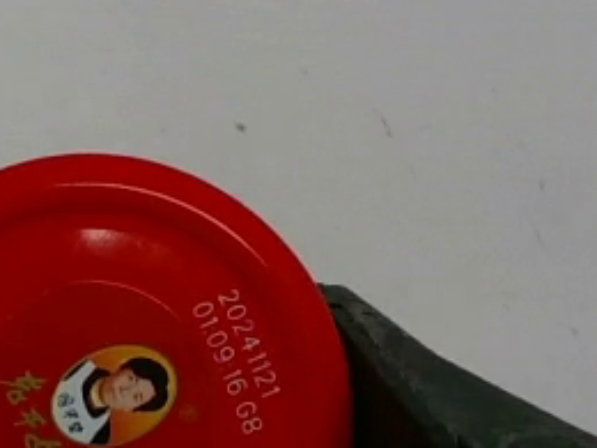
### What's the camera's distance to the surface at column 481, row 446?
The estimated depth of the surface at column 481, row 446 from the camera is 0.085 metres.

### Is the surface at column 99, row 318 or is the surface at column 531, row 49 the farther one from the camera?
As for the surface at column 99, row 318 and the surface at column 531, row 49, the farther away is the surface at column 531, row 49.

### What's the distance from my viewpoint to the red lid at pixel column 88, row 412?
The camera depth at the red lid at pixel column 88, row 412 is 0.109 metres.

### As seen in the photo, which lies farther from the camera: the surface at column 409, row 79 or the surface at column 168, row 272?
Between the surface at column 409, row 79 and the surface at column 168, row 272, the one lying at greater depth is the surface at column 409, row 79.

